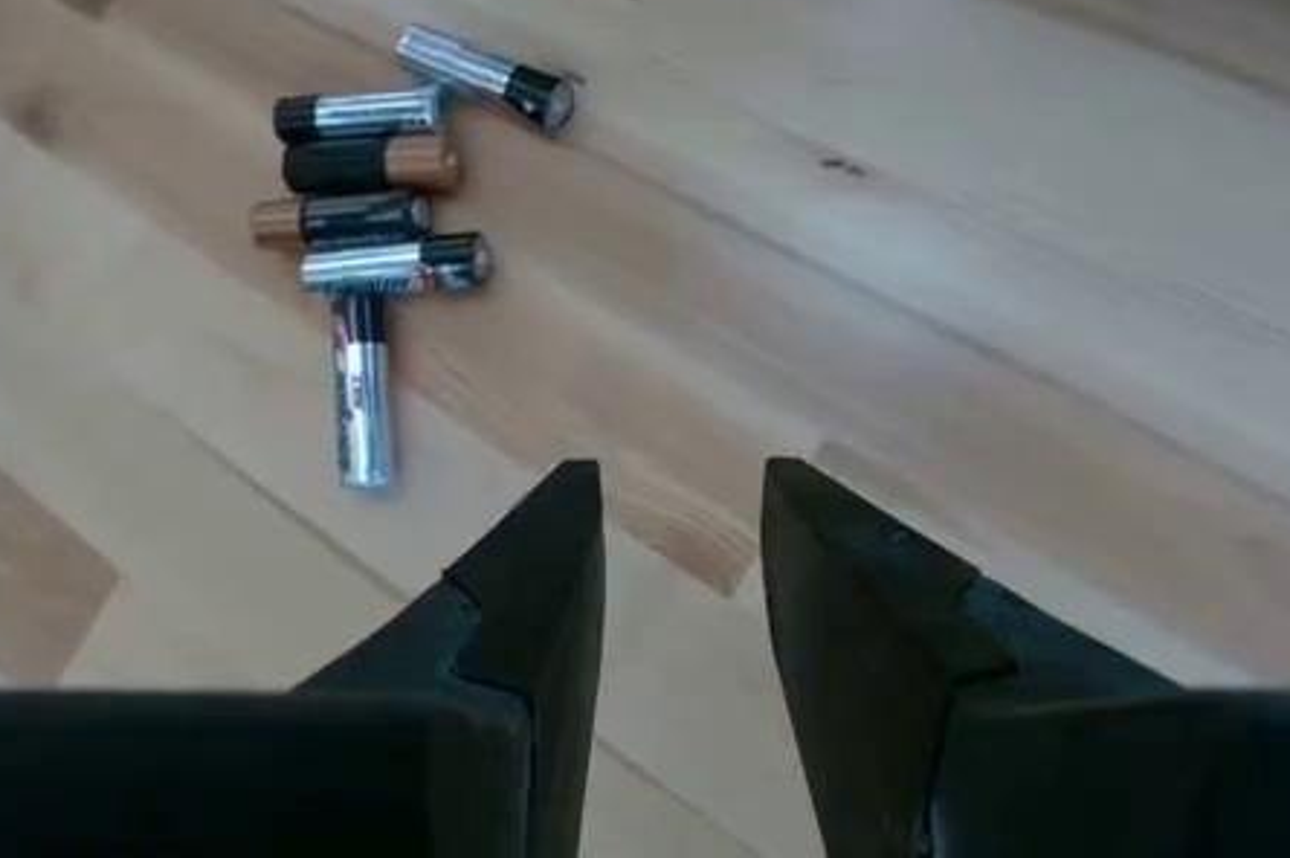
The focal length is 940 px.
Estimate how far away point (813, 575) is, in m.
0.084
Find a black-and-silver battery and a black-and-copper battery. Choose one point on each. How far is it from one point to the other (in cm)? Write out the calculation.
Black-and-silver battery: at (447, 62), depth ≈ 24.8 cm
Black-and-copper battery: at (378, 218), depth ≈ 24.3 cm
Gap across the image ≈ 4.5 cm
Depth gap = 24.8 − 24.3 = 0.5 cm
Distance = √(gap across the image² + depth gap²) = √(4.5² + 0.5²) = 4.5 cm
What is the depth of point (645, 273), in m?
0.235
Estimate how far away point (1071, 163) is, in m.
0.212
